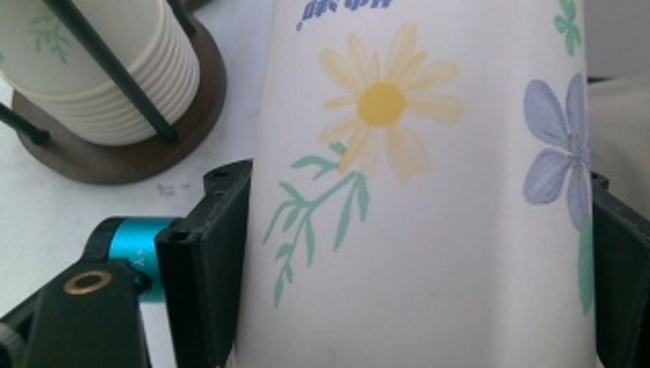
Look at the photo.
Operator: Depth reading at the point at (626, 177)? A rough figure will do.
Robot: Close to 0.36 m.
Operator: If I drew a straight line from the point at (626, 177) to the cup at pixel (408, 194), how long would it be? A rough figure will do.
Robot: Estimated: 0.38 m.
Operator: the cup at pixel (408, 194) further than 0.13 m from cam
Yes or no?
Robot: no
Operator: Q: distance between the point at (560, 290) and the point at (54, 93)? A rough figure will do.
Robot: It comes to 0.19 m.
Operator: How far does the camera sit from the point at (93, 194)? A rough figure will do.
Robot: It's about 0.23 m away.
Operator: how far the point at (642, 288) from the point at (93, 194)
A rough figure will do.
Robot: They're about 0.23 m apart.
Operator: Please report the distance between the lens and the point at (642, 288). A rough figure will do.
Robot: The point at (642, 288) sits about 0.06 m away.
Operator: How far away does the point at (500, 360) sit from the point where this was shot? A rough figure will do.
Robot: 0.06 m or so.
